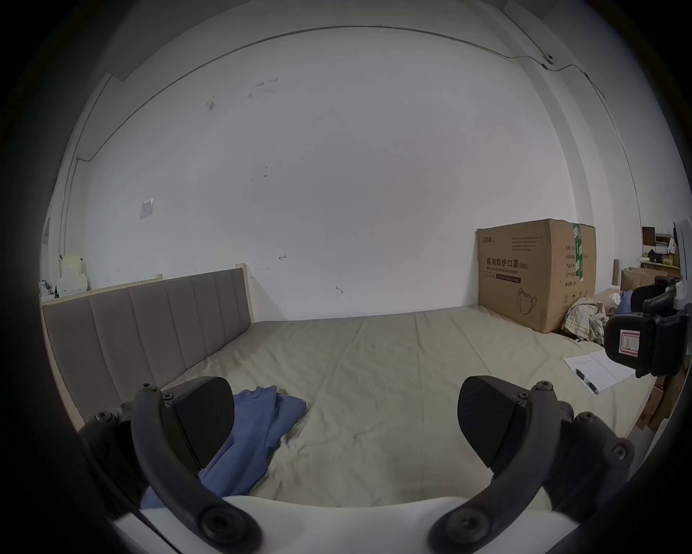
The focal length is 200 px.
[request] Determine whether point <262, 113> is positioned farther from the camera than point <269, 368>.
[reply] yes
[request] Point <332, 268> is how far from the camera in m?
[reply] 1.203
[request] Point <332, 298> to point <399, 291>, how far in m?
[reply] 0.406
